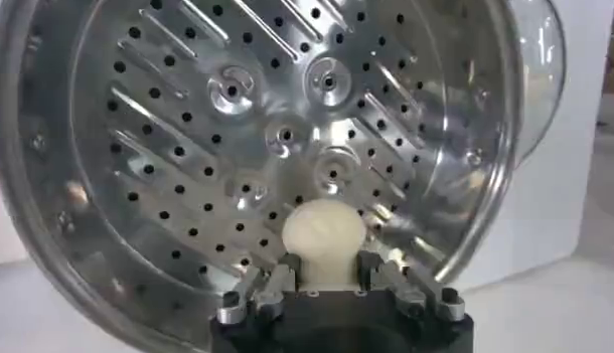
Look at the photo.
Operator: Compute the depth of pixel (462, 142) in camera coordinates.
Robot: 0.264 m
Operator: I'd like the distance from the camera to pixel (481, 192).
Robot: 0.239 m
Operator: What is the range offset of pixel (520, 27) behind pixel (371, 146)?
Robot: 0.190 m
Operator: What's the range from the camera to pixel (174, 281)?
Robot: 0.253 m
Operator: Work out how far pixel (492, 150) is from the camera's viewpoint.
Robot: 0.232 m
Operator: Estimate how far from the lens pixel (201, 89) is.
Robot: 0.228 m
